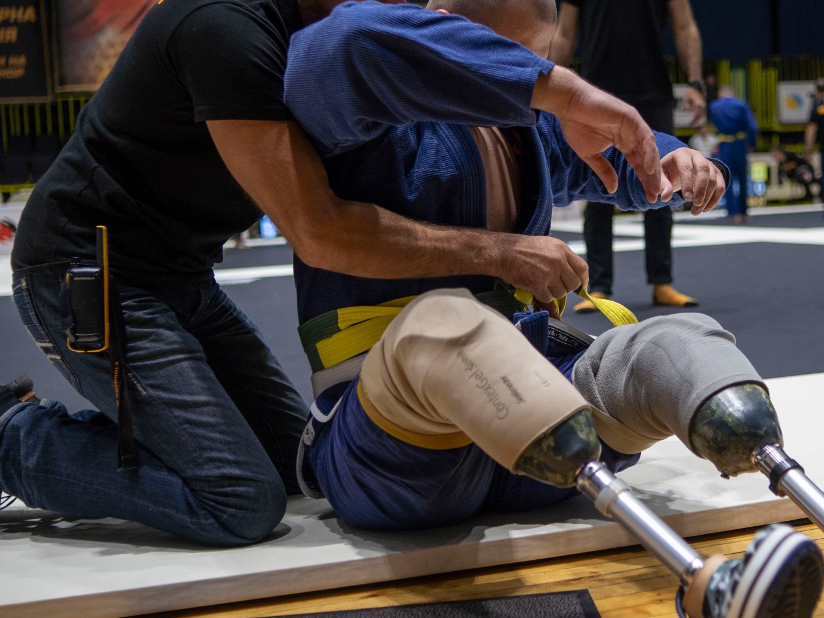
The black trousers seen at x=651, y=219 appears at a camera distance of 13.1ft.
